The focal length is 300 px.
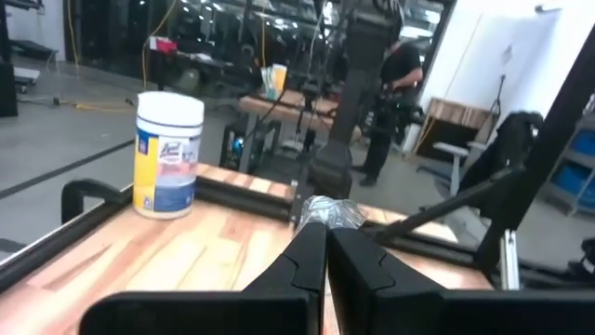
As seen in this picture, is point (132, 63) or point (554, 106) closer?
point (554, 106)

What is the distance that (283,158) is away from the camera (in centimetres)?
285.6

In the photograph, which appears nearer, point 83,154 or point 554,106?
point 554,106

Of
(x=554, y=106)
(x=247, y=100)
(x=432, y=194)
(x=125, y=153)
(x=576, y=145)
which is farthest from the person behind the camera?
(x=576, y=145)

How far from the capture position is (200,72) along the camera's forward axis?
466.2 cm

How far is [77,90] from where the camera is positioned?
400.0 cm

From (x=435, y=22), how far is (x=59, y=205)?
4835mm

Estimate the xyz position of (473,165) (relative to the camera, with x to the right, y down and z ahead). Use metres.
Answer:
(1.319, -0.039, 2.266)

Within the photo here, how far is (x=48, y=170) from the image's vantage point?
2.143 m

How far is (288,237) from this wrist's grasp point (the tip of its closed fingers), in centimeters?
49.1

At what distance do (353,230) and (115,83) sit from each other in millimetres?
5707

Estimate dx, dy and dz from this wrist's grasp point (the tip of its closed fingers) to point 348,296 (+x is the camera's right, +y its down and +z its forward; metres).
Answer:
(0.002, 0.012, -0.035)

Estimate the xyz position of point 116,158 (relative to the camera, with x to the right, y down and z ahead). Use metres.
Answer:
(-1.556, -0.099, 2.547)

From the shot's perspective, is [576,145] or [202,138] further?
[576,145]

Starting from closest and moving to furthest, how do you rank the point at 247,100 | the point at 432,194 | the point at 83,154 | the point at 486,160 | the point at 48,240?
the point at 48,240, the point at 247,100, the point at 486,160, the point at 83,154, the point at 432,194

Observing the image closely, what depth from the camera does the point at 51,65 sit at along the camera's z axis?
4.473m

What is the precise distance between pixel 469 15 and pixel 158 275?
198.56 inches

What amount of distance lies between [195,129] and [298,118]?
1306mm

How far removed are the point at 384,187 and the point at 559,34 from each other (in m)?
2.966

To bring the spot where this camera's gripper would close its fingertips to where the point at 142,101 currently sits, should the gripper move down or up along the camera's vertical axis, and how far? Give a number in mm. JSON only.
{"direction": "up", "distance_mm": 131}

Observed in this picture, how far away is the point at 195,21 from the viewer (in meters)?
4.411

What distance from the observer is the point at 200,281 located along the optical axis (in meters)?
0.430

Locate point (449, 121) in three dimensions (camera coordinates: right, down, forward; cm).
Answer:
(238.1, -77.4, 475.4)

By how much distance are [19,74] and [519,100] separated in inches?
253.02

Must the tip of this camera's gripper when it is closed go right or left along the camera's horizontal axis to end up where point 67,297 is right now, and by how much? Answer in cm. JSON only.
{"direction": "left", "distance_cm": 28.9}

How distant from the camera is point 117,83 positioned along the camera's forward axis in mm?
4791

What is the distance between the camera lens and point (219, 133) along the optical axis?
378.7cm
